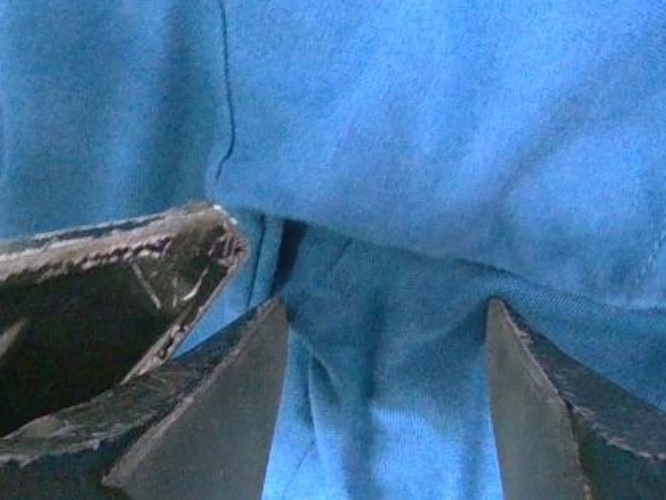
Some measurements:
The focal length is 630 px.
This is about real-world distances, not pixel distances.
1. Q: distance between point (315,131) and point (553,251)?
2 in
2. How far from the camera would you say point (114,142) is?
6 in
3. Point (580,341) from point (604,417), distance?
2 in
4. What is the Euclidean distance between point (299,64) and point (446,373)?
3 in
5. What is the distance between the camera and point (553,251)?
5 in
